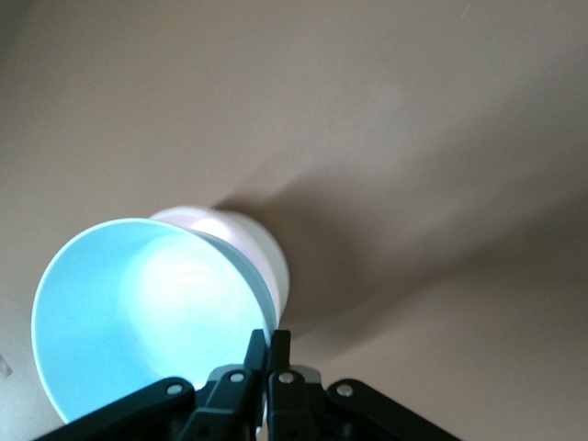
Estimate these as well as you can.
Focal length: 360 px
Between the spot at pixel (x=23, y=247) and the spot at pixel (x=28, y=50), which is nearer the lens? spot at pixel (x=28, y=50)
Between the spot at pixel (x=0, y=322) and the spot at pixel (x=162, y=420), which is nearer the lens? spot at pixel (x=162, y=420)
Between the spot at pixel (x=114, y=321) and the spot at pixel (x=293, y=108), which is nearer the lens? spot at pixel (x=114, y=321)
Find the distance between the spot at pixel (x=0, y=322) and the spot at pixel (x=162, y=420). Measure in m. 0.459
How far are the spot at pixel (x=114, y=321) and the spot at pixel (x=28, y=50) from each other? Measure in m. 0.285
What's the camera's distance to the spot at pixel (x=507, y=192)? Measure in m. 0.202
